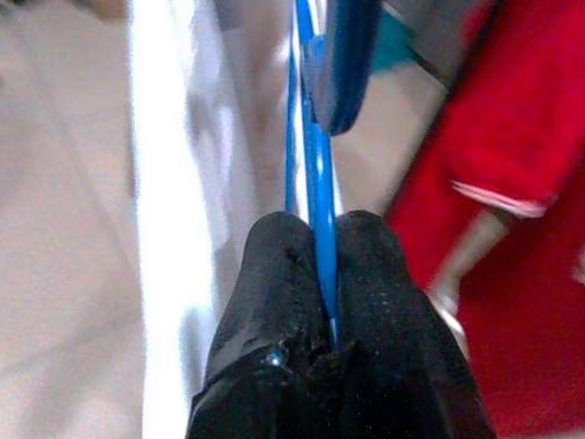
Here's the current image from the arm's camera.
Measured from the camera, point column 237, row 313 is 6.8 cm away.
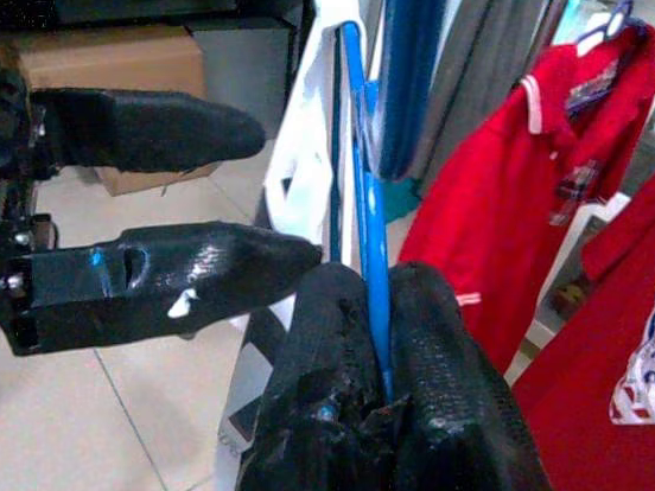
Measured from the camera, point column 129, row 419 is 95.1 cm away.
